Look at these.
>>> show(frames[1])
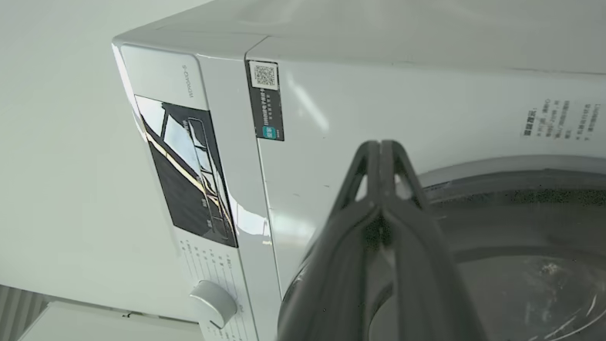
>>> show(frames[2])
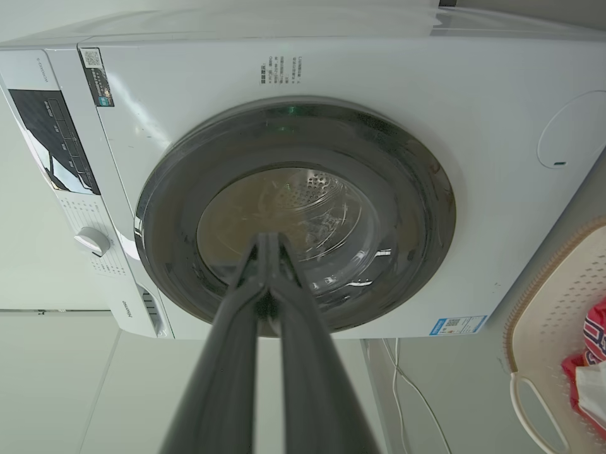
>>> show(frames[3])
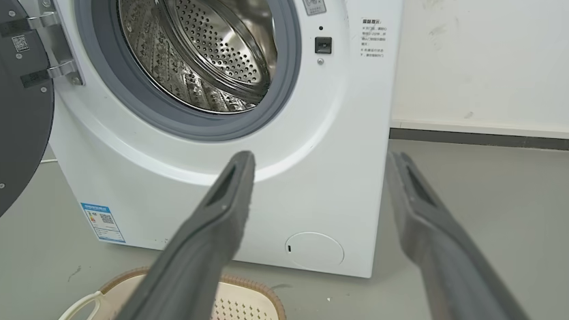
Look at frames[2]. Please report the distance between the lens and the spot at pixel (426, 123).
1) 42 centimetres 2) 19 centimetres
1

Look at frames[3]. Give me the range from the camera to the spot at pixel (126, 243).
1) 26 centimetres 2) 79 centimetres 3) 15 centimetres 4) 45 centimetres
2

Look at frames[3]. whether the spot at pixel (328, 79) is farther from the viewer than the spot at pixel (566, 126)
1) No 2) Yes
1

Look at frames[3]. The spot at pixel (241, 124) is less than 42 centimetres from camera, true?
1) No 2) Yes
1

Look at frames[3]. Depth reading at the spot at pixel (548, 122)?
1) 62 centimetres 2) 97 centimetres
2

